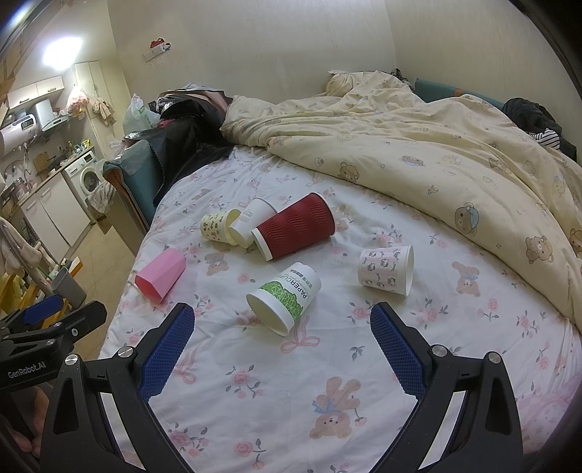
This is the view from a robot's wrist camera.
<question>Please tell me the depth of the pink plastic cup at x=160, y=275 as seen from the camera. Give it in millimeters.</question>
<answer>~338 millimeters</answer>
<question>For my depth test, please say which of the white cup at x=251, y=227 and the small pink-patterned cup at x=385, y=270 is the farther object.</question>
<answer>The white cup</answer>
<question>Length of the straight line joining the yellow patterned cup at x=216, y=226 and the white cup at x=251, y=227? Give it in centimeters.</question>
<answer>~6.9 centimeters</answer>
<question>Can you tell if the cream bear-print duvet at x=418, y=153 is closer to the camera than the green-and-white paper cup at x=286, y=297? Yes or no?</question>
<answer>No</answer>
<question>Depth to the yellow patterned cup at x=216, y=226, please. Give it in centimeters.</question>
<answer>~40.3 centimeters</answer>
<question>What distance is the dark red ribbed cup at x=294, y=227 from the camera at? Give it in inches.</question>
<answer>~14.1 inches</answer>
